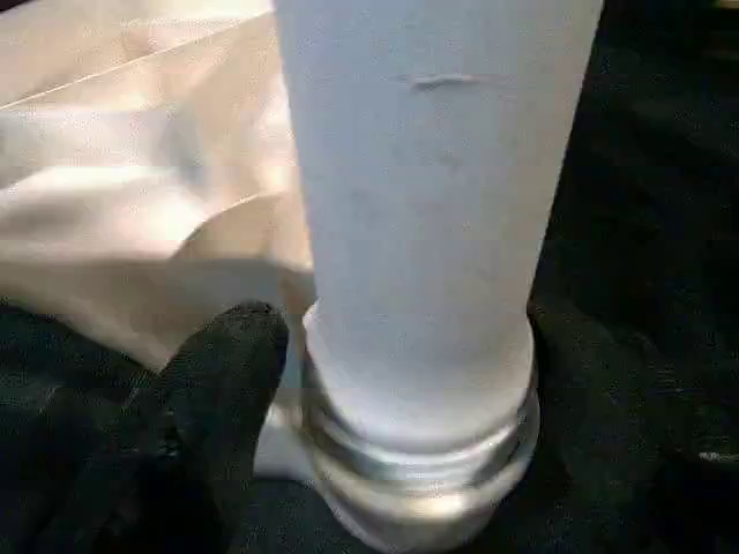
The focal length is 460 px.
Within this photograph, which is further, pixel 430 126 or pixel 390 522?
pixel 390 522

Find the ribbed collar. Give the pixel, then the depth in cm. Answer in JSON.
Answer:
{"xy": [416, 456], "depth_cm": 8.8}

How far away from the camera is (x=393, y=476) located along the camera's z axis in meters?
0.090

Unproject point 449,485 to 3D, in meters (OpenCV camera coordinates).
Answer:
(0.015, 0.040, 0.088)

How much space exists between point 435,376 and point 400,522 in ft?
0.108

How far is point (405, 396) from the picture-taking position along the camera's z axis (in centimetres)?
8.3

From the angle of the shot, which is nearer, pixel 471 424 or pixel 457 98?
pixel 457 98

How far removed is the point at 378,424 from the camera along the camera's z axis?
86 mm

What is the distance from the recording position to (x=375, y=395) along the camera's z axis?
84mm

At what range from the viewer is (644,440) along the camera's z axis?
67mm

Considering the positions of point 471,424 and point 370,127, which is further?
point 471,424

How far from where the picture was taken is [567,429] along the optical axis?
0.079 m

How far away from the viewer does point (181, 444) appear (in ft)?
0.212

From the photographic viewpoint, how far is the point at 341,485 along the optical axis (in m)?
0.093

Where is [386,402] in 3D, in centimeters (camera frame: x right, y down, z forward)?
(0.3, 2.3, 8.4)
